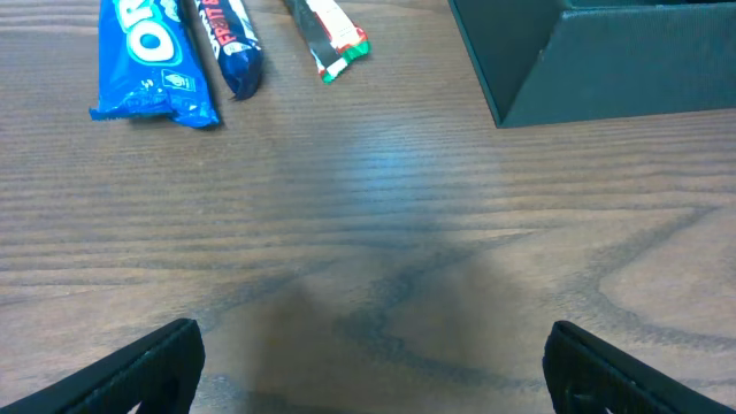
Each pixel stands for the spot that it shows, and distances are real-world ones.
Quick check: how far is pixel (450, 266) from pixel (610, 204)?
about 10.2 centimeters
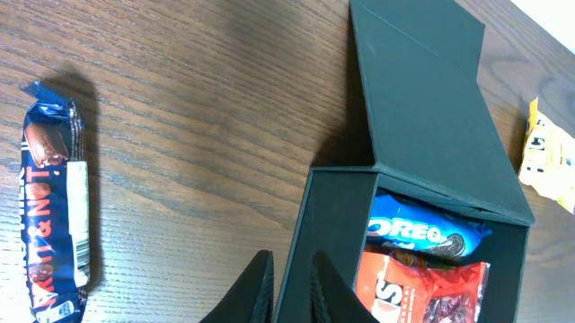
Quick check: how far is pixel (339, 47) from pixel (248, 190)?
about 15.7 centimeters
